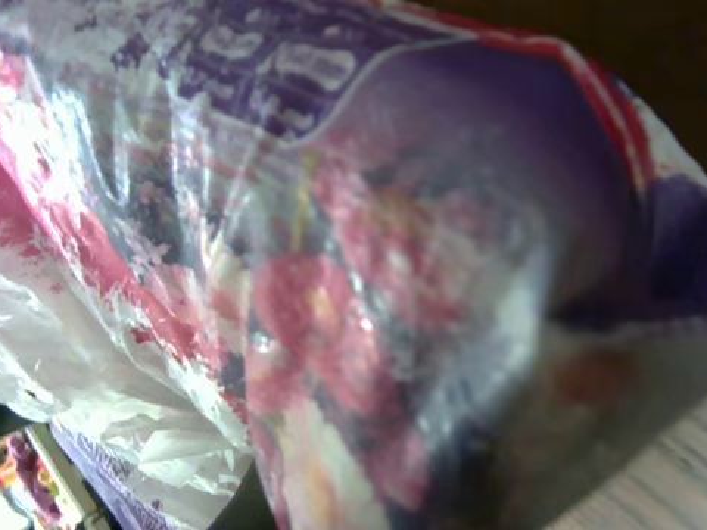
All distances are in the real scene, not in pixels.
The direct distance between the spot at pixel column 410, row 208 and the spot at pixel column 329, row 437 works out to 3.2 centimetres.
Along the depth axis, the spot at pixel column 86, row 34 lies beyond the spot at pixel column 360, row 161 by 3.0 centimetres.
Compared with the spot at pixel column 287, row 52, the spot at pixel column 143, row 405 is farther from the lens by 8.3 centimetres.
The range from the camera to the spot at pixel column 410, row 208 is 5.8 centimetres.
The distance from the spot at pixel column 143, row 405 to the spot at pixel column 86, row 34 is 11.1 centimetres.
